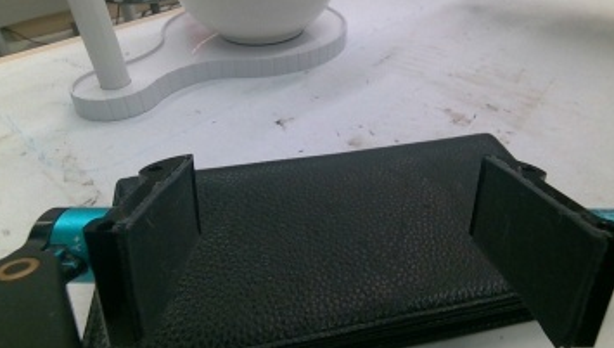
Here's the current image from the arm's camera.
Prompt: Please identify which of the wallet seen at (334, 251) and point (108, 310) is nearest the camera.
(a) the wallet seen at (334, 251)
(b) point (108, 310)
Response: b

Prompt: Along the optical axis, what's the offset from point (540, 260) to point (531, 331)?
(a) 35mm
(b) 61mm
Response: b

Prompt: Give me the range from the camera to point (339, 257).
(a) 89mm
(b) 142mm
(c) 364mm
(d) 227mm
Response: b

Prompt: Which one's nearer, point (279, 210) or point (0, 146)?
(a) point (0, 146)
(b) point (279, 210)
Response: b

Prompt: What depth does the camera see point (452, 123) at?
(a) 375mm
(b) 242mm
(c) 157mm
Response: b

Prompt: Give an estimate of the distance between the wallet seen at (334, 251) and point (108, 310).
(a) 138mm
(b) 57mm
(c) 89mm
(d) 36mm
Response: c

Prompt: Distance from point (531, 331) to point (279, 210)?
(a) 105mm
(b) 226mm
Response: a

